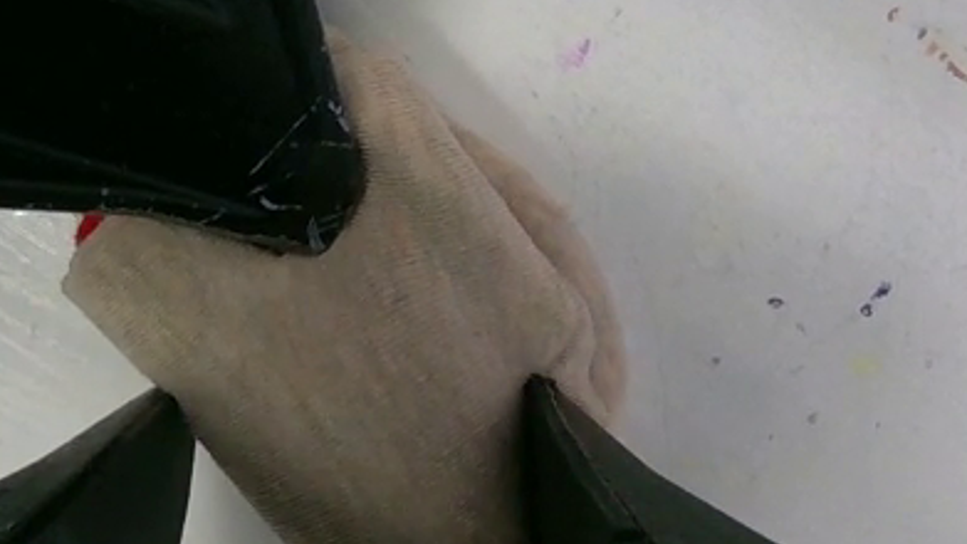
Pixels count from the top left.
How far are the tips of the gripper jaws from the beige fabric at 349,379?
Close to 18 mm.
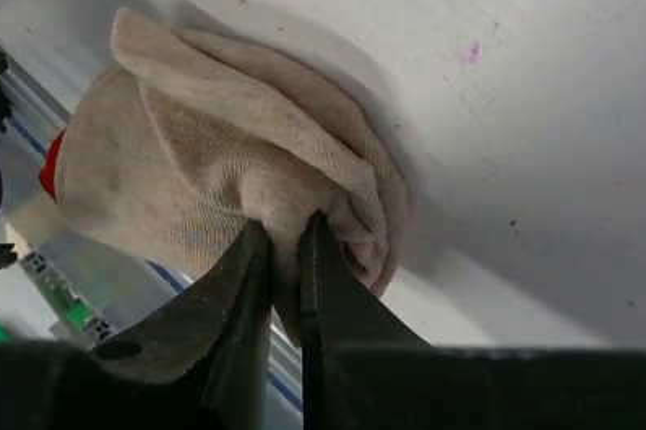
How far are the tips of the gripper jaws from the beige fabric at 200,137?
Close to 30 mm.
